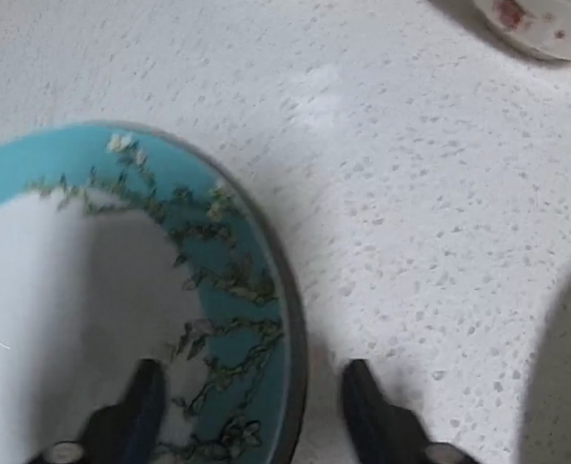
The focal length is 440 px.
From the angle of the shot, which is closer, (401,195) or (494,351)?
(494,351)

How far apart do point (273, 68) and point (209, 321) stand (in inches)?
5.20

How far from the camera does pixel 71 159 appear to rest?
7.10 inches

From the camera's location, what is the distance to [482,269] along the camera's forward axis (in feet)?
0.565

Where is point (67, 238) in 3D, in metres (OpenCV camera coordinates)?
(-0.095, 0.002, 0.176)

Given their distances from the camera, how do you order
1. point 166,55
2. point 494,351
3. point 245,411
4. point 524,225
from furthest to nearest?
point 166,55, point 524,225, point 494,351, point 245,411

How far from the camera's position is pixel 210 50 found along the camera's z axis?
8.75 inches

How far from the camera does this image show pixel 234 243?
15.8 centimetres

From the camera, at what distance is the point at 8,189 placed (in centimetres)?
18.1

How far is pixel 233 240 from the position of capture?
0.158 m

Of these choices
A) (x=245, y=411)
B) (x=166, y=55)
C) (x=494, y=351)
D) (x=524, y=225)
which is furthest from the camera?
(x=166, y=55)

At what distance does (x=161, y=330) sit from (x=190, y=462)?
51 millimetres

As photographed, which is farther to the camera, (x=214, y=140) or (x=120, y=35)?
(x=120, y=35)

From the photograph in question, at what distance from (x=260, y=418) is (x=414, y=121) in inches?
5.92

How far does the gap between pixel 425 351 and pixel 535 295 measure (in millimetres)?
58

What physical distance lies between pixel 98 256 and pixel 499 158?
0.189 meters

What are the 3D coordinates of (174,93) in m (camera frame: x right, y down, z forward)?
(-0.055, -0.070, 0.210)

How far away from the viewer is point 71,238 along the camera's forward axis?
17.6 centimetres

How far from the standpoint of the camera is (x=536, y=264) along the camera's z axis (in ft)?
0.568

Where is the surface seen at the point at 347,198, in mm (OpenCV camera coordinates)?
(26, -14, 185)

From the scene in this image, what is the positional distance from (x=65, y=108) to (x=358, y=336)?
0.608 ft

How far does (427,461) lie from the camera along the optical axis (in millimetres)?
71

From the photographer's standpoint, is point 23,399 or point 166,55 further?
point 166,55
